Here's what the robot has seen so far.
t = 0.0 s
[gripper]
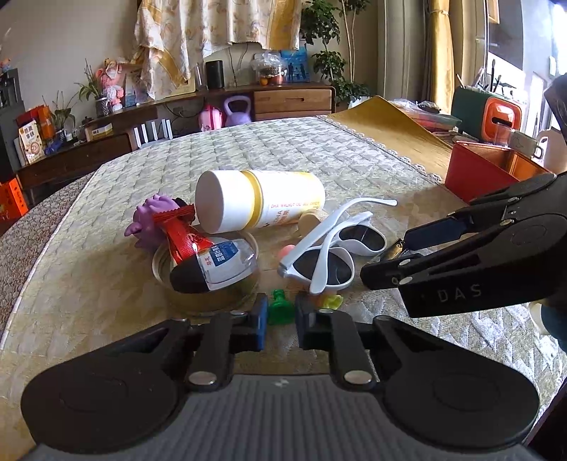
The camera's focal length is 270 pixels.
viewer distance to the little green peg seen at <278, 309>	14.7 cm
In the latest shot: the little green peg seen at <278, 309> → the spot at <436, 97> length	173.2 cm
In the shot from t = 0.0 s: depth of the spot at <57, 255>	21.6 cm
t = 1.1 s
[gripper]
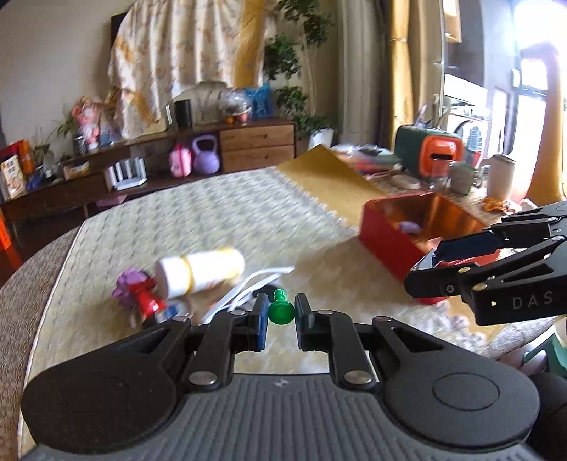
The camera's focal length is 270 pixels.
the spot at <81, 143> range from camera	140.6 cm
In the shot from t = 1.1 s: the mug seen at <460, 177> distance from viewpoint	58.1 cm
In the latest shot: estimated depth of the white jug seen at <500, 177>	51.8 cm
